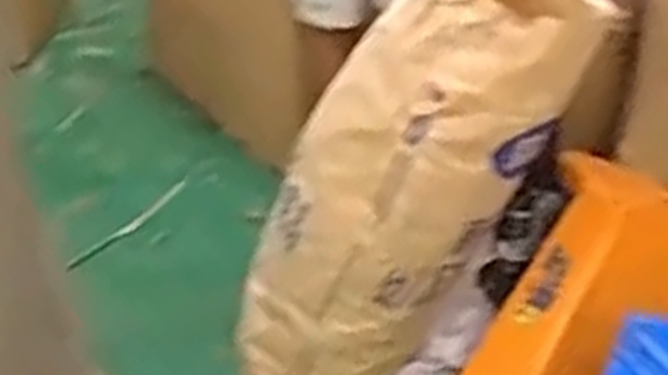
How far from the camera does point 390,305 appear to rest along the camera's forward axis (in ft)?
6.17

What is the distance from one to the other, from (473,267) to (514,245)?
13.0 centimetres

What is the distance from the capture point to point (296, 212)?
1.87 metres

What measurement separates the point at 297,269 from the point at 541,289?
39.1 cm

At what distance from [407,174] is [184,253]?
97.2cm

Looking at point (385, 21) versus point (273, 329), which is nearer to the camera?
point (385, 21)

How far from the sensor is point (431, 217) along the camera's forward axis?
5.808ft

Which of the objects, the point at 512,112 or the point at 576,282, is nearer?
the point at 512,112

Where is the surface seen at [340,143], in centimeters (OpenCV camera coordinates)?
(1.1, -6.4, 175.1)

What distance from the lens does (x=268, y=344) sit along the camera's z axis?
6.512 ft

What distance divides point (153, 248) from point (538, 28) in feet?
4.27

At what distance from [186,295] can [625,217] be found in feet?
3.18

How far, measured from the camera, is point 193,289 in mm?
2490

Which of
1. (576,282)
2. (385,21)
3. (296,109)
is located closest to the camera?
(385,21)

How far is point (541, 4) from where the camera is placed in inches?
67.53

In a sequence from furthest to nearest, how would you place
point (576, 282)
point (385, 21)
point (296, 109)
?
point (296, 109), point (576, 282), point (385, 21)

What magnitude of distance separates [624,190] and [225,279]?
90.2 centimetres

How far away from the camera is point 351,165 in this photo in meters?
1.75

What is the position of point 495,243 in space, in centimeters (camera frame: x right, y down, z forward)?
(27.6, 9.5, 203.2)

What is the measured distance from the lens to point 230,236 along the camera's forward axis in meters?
2.62

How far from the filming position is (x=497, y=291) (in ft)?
6.88

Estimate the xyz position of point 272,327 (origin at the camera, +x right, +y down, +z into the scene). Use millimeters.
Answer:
(-100, 229, 1979)

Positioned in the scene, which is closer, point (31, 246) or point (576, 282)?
point (31, 246)
